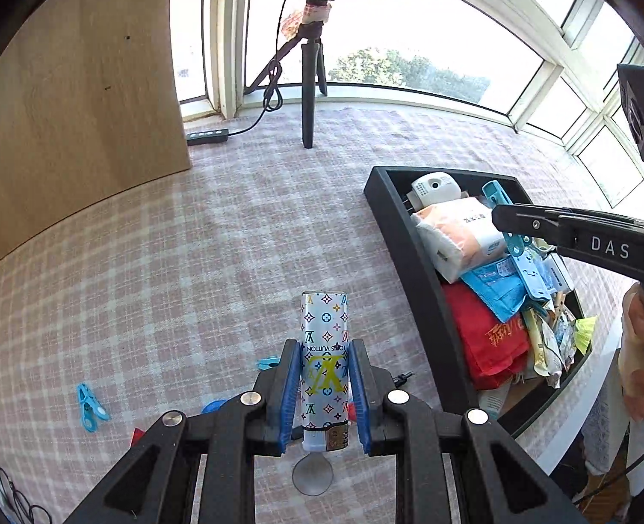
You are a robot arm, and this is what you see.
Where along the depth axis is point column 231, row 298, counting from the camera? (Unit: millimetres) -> approximately 249 millimetres
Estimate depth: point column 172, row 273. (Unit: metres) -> approximately 0.25 metres
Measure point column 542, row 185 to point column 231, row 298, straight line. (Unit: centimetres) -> approximately 78 centimetres
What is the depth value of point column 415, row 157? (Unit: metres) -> approximately 0.40 metres
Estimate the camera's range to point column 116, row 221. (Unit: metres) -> approximately 0.26 metres
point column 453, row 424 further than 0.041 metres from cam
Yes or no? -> yes
